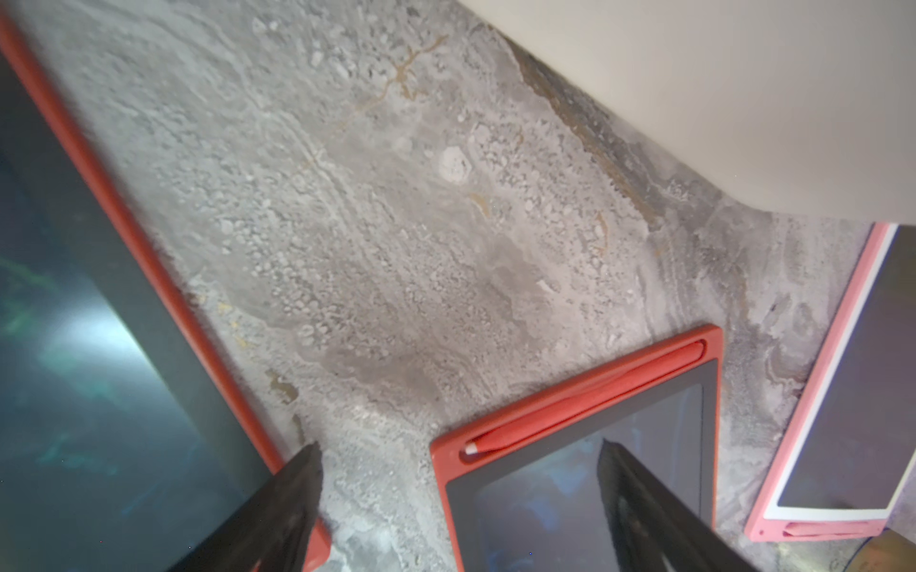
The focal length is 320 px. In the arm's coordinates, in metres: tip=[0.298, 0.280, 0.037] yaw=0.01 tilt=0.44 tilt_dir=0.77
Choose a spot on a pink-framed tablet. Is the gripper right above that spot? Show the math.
Pink-framed tablet: pixel (835, 455)
Spot straight below the gripper: (440, 419)
Offset right in the image ≈ 0.270 m
Offset up in the image ≈ -0.075 m
Image right, in the arm's axes = (cos(yaw), sin(yaw)) = (cos(0.01), sin(0.01)) = (1.000, 0.010)
Image up, in the arm's axes = (-sin(yaw), cos(yaw)) = (-0.010, 1.000)
Move = offset right × image right + offset up × image up = 0.270 × (1.000, 0.010) + (-0.075) × (-0.010, 1.000) = (0.271, -0.072) m
Target = tip + move = (0.298, 0.280) + (0.271, -0.072) = (0.569, 0.208) m
Length of the move = √(0.271² + (-0.072)²) = 0.280 m
Lined up (within 0.02 m)? 0.280 ≥ 0.02, so no
